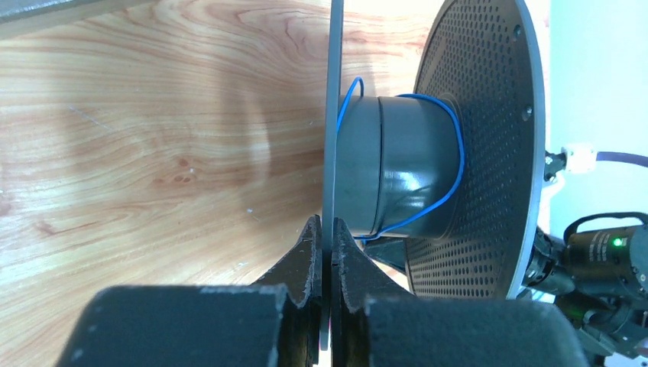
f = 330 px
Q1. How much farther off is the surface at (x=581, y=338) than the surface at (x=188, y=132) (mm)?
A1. around 100 millimetres

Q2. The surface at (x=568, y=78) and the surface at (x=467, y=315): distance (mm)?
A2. around 825 millimetres

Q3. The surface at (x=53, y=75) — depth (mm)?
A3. around 170 millimetres

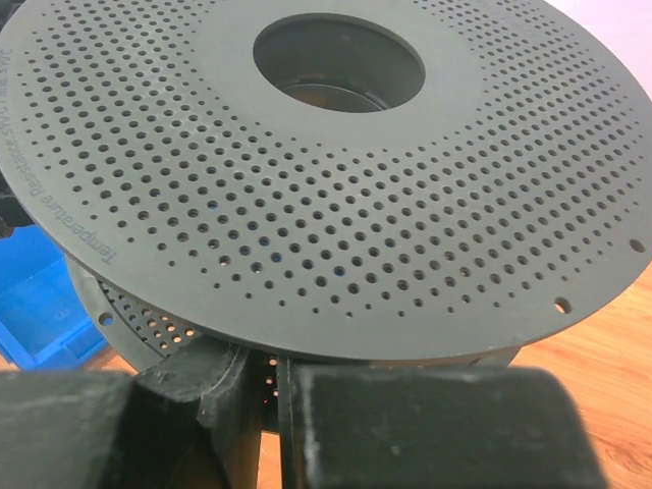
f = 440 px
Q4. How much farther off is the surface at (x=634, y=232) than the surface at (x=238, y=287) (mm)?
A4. around 26 millimetres

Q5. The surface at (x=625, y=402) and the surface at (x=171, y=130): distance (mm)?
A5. around 460 millimetres

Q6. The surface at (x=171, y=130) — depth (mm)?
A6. around 100 millimetres

